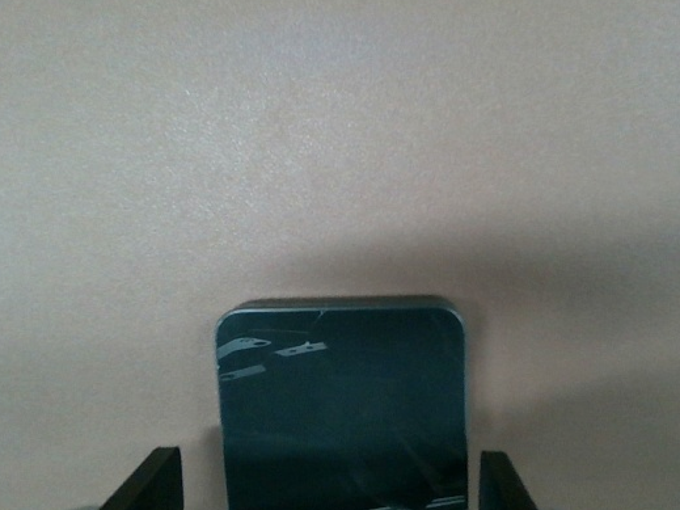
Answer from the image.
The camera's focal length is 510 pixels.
**Question:** Which way and how far, horizontally and vertically, to line the fingers up with the phone located at 341,434?
**Answer:** Right by 0.003 meters; up by 0.016 meters

